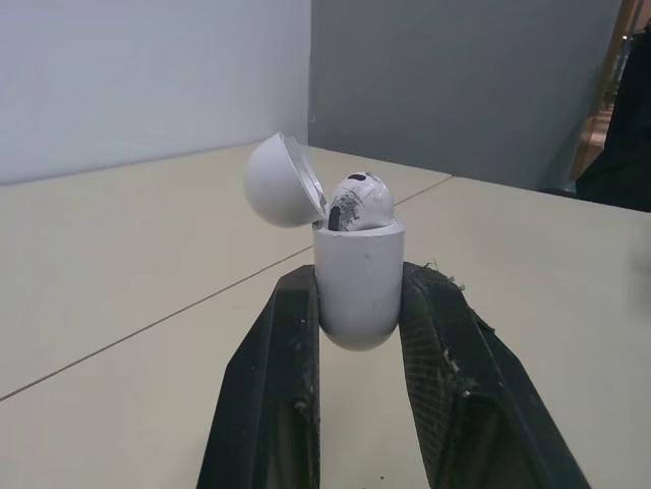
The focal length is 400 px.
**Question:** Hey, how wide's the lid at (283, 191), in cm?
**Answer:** 1.5 cm

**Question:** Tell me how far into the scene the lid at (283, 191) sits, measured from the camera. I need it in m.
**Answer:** 0.081 m

